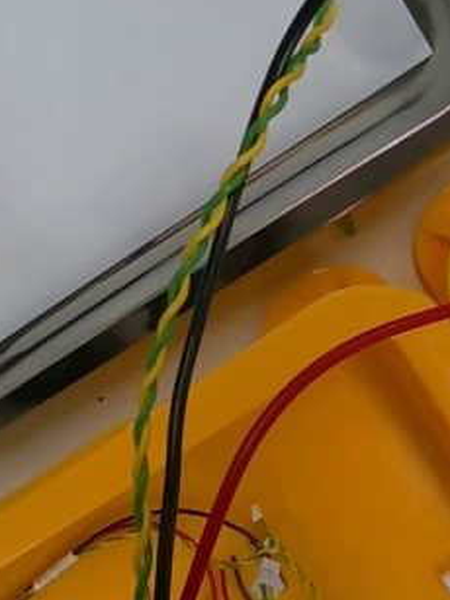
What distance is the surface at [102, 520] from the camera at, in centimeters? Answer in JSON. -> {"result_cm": 29.9}
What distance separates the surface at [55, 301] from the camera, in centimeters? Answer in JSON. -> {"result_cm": 27.9}
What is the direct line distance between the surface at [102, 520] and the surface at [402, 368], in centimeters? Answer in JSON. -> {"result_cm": 14.1}
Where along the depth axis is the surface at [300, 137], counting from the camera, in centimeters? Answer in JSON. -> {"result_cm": 26.7}
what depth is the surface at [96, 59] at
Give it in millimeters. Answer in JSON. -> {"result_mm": 260}
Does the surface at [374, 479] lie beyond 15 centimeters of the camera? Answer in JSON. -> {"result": true}
